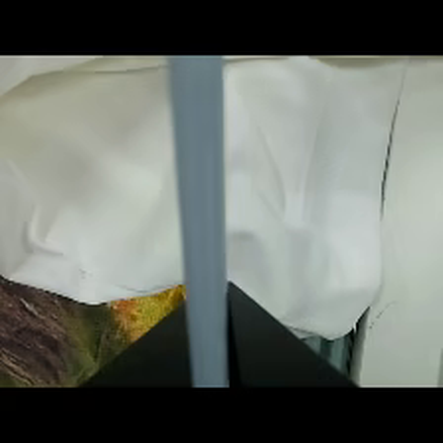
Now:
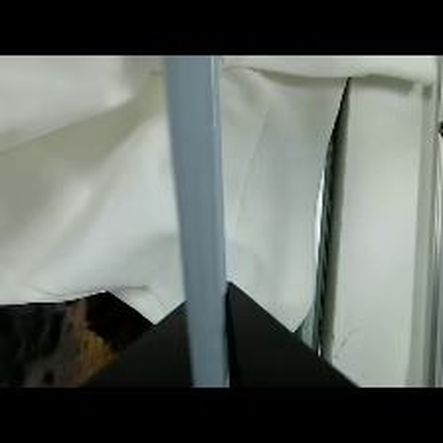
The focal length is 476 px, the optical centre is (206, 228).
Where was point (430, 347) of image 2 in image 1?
out of view
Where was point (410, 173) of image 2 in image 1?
out of view
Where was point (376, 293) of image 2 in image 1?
[417, 266]
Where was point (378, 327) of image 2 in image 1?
[417, 299]
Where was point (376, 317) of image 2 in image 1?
[416, 289]
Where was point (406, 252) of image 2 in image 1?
out of view
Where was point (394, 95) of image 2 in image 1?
out of view
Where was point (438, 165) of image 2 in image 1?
out of view
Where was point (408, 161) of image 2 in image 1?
out of view
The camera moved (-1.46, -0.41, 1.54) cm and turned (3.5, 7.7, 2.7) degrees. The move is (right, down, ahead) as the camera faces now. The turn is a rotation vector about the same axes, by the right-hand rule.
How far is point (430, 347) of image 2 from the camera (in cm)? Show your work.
Same point in image 1: out of view, so can't triangulate
Estimated depth ≈ 33.5 cm
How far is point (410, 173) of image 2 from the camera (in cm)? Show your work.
Same point in image 1: out of view, so can't triangulate
Estimated depth ≈ 33.9 cm
